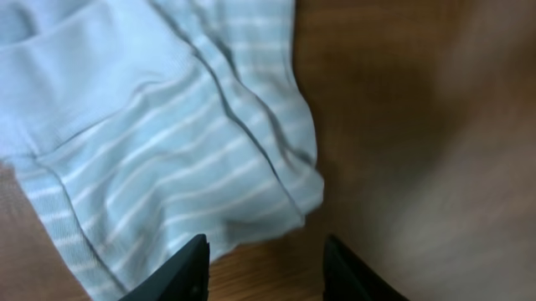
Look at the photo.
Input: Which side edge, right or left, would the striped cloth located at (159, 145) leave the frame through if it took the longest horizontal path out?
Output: Right.
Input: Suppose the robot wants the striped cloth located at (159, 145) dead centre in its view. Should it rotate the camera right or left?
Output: Left.
